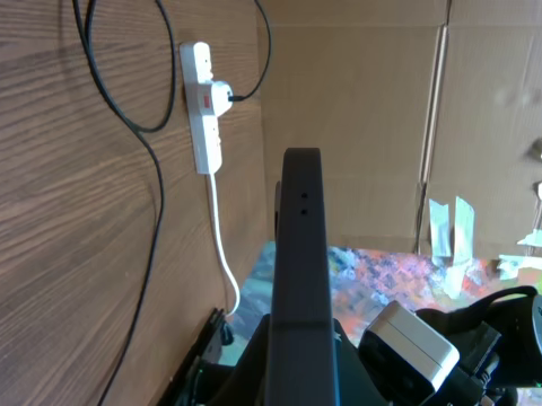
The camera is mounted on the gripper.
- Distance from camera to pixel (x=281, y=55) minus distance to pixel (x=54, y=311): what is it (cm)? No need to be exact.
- 55cm.
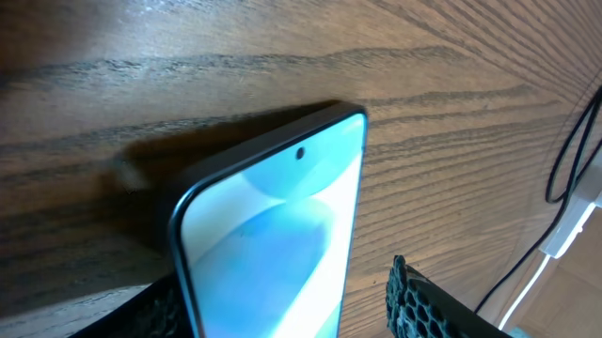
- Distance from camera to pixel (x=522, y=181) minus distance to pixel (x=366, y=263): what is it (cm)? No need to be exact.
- 11cm.
